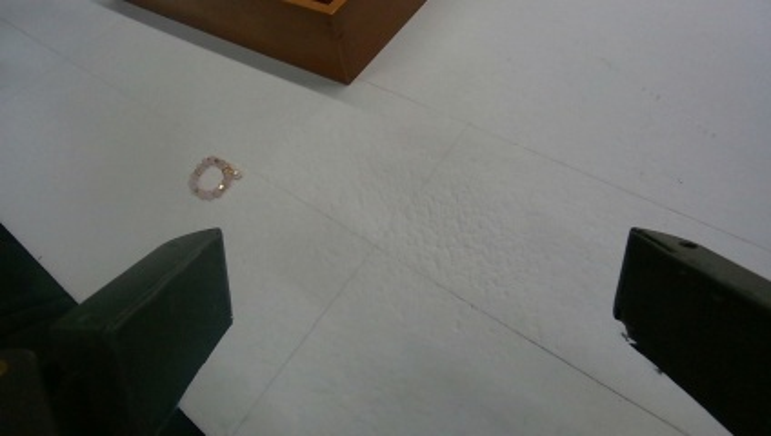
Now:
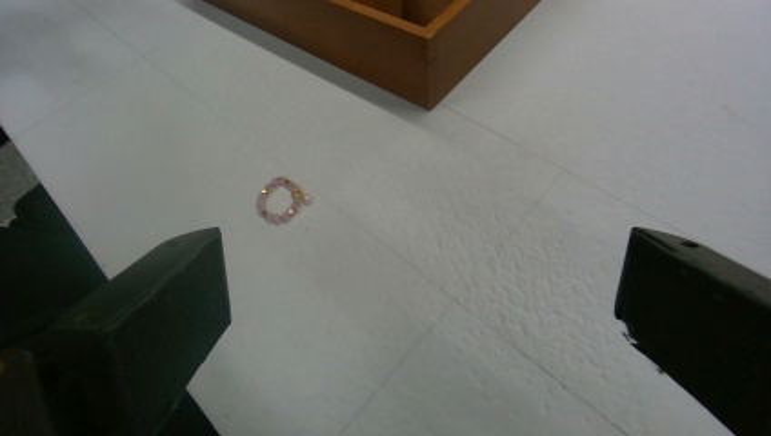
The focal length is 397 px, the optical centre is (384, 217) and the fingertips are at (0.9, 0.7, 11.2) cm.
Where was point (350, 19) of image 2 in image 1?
[261, 3]
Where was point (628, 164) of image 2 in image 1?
[524, 114]
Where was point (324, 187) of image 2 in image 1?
[252, 162]
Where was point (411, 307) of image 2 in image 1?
[337, 257]
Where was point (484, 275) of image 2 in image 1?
[401, 221]
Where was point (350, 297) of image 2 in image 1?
[280, 255]
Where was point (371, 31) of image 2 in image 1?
[282, 13]
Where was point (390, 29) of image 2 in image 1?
[297, 10]
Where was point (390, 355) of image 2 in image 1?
[318, 300]
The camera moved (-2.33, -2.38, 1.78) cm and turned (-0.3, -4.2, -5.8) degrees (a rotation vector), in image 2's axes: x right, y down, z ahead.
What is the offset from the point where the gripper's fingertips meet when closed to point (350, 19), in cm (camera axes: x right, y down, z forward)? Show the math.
Match in image 1: (261, 3)
Lens distortion: small
With the camera's turn undone = (261, 3) rotated by (0.3, 4.2, 5.8) degrees = (314, -6)
Parallax in x = 314 - 350 = -36 px
Pixels from centre = 314 - 384 = -70 px
Depth = (focal length * move right - pixels from centre * move ahead) / parallax = (397 * (-2.33) - (-70) * 1.78) / (-36) = (-925.01 - (-124.6)) / (-36) = -800.41 / (-36) = 22.2 cm
Right of the camera: about -2.0 cm
Down from the camera: about -11.2 cm
Offset = (right, down, depth) - fingertips = (-2.0, -11.2, 22.2) - (0.9, 0.7, 11.2) = (-2.9, -11.9, 11.0) cm
Between the fingers? no
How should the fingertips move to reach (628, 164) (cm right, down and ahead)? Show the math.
Match in image 1: (524, 114)
Lens distortion: small
With the camera's turn undone = (524, 114) rotated by (0.3, 4.2, 5.8) degrees = (568, 125)
Parallax in x = 568 - 628 = -60 px
Pixels from centre = 568 - 384 = 184 px
Depth = (focal length * move right - pixels from centre * move ahead) / parallax = (397 * (-2.33) - 184 * 1.78) / (-60) = (-925.01 - 327.52) / (-60) = -1252.53 / (-60) = 20.9 cm
Right of the camera = (x - centre x) * depth / focal length = (628 - 384) * 20.9 / 397 = 12.8 cm
Down from the camera = (y - centre y) * depth / focal length = (164 - 217) * 20.9 / 397 = -2.8 cm
Offset = (right, down, depth) - fingertips = (12.8, -2.8, 20.9) - (0.9, 0.7, 11.2) = (11.9, -3.5, 9.7) cm
Between the fingers? no
